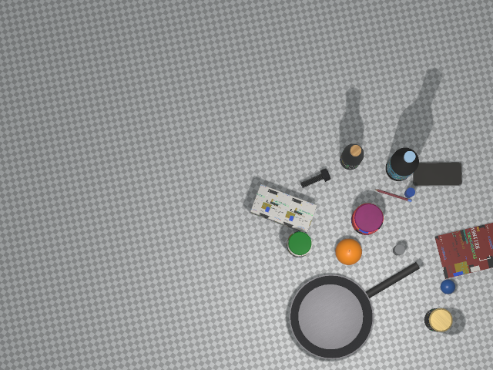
breadth of the can at column 438, row 320	0.08 m.
the jar at column 299, row 243 span across	0.07 m.
depth to the bolt	4.03 m.
